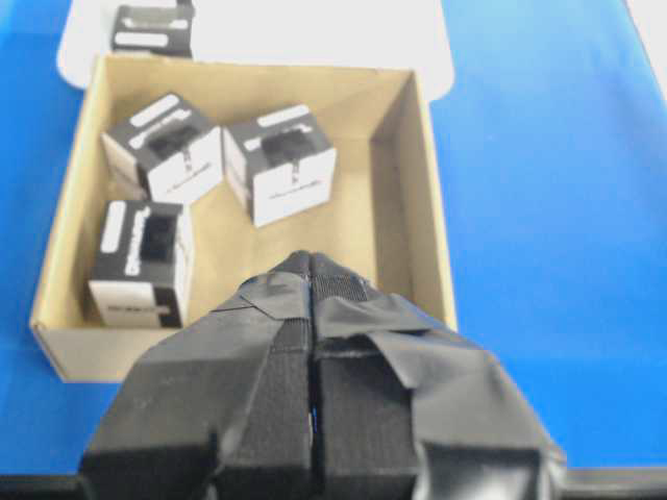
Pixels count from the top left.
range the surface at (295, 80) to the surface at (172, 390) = 36 centimetres
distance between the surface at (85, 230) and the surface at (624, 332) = 32 centimetres
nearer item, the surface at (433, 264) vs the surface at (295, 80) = The surface at (433, 264)
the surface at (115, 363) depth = 34 centimetres
